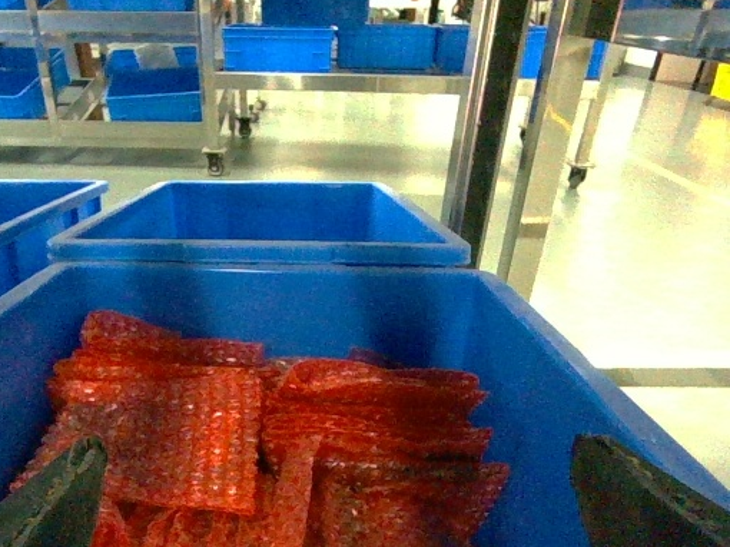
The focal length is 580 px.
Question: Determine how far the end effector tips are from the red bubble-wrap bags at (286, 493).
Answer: About 0.220 metres.

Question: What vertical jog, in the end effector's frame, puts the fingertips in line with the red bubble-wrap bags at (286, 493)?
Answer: Down: 0.162 metres.

